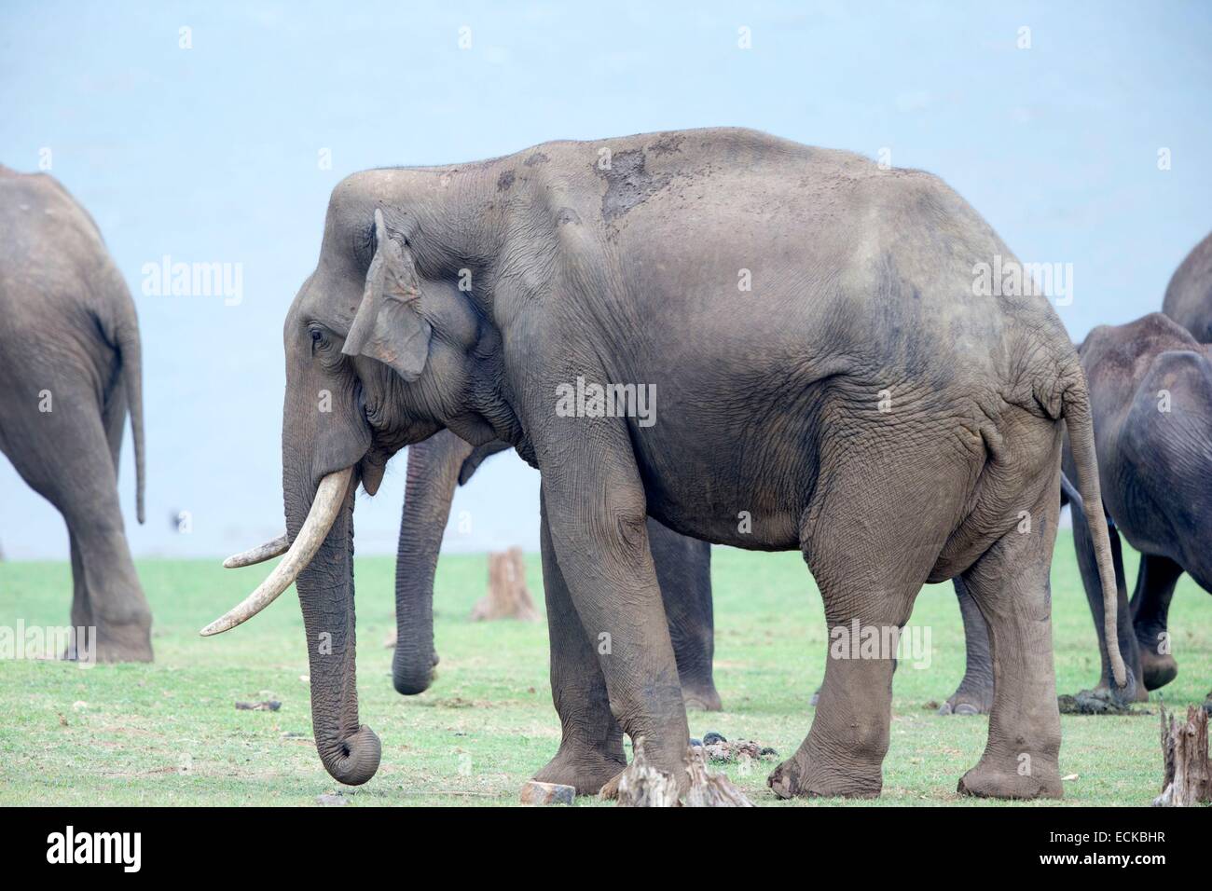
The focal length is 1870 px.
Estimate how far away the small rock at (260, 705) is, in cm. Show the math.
Endpoints: (234, 705), (281, 705)
True size ≈ 27.2 cm
Apparent size = 281 − 234 = 47 px
Depth = focal length × true size ÷ apparent size = 1870 × 27.2 ÷ 47 = 1082.2 cm
